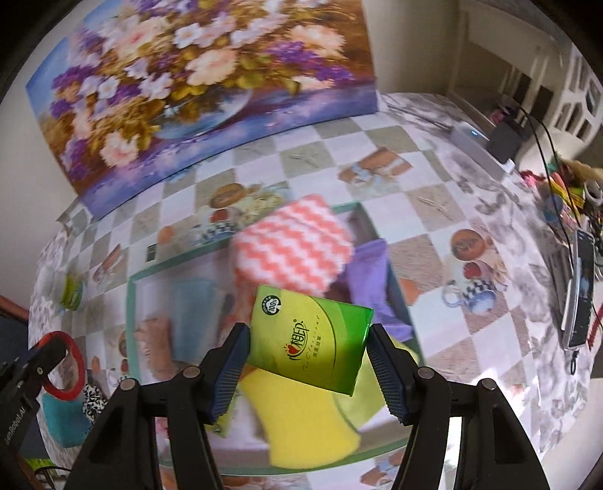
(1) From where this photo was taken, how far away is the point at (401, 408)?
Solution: 6.4 cm
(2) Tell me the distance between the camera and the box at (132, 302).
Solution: 22.6 cm
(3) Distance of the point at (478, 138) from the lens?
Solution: 24.9 cm
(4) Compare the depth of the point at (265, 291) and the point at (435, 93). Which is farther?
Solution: The point at (435, 93)
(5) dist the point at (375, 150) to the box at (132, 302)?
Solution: 38.0 cm
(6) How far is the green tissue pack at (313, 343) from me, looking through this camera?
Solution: 10.9 cm
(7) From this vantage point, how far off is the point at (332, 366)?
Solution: 10.5 cm
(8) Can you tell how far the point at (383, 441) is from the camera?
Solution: 15.8 cm
